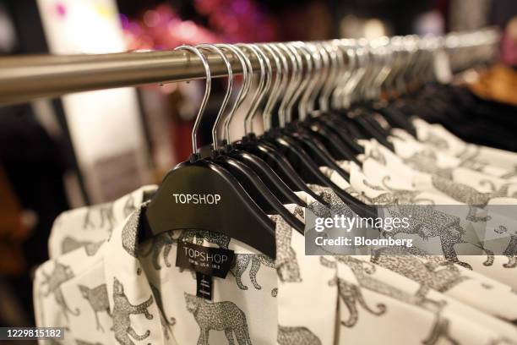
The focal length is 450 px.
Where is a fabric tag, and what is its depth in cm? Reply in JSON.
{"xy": [204, 259], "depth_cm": 44.6}
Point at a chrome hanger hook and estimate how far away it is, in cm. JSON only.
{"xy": [204, 96], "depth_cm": 43.7}
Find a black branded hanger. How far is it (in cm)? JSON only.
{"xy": [208, 183], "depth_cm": 41.8}
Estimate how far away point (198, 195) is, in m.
0.424
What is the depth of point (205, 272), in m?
0.450
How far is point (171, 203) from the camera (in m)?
0.441
